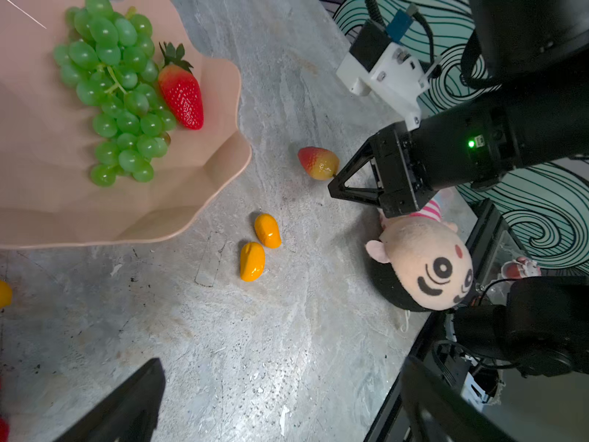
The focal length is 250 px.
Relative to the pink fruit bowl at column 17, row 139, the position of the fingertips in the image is lower.
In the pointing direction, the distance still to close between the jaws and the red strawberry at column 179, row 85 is 8.2 in.
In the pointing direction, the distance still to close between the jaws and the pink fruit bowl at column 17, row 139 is 6.1 in.
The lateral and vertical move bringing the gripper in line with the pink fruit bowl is 8.6 in left and 2.2 in up.
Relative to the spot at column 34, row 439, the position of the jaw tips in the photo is higher.
